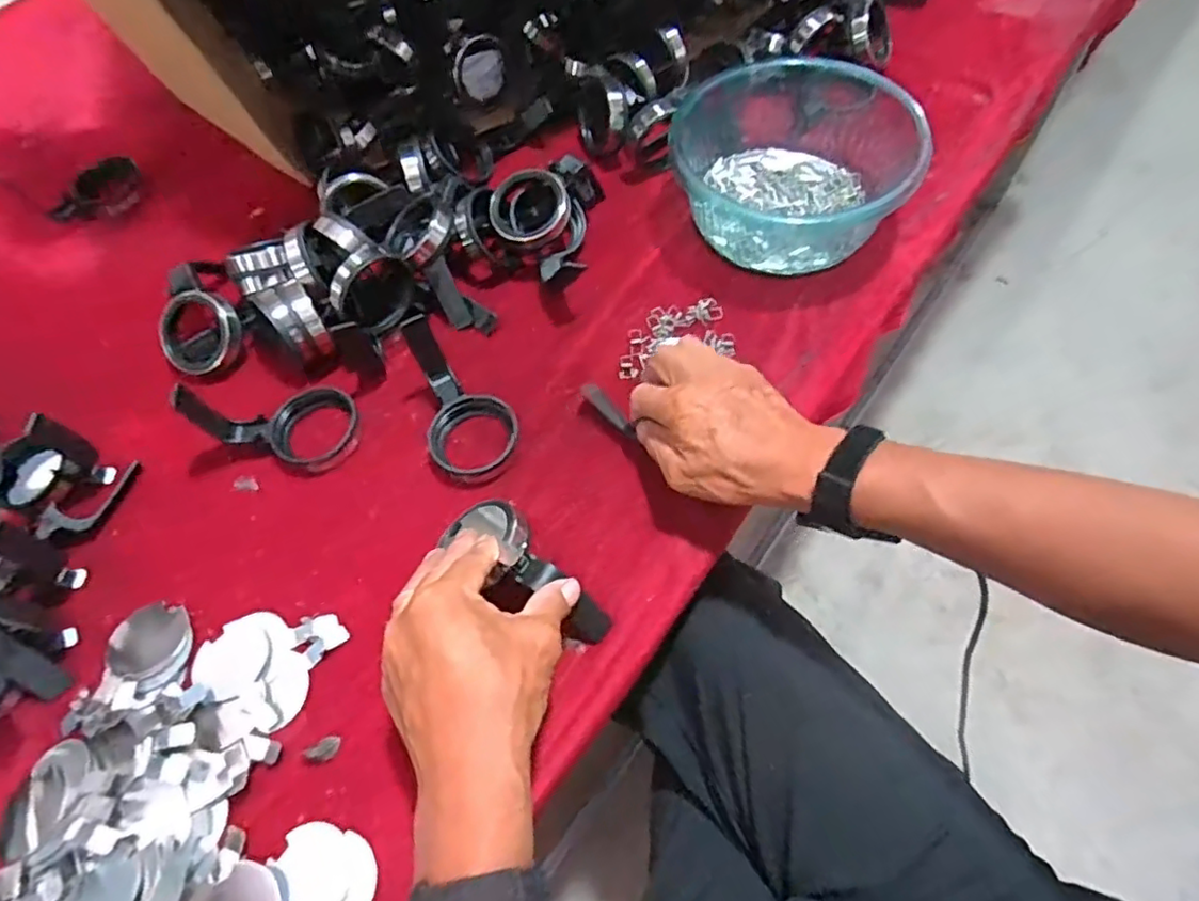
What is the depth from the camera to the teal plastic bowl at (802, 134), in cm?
60.7
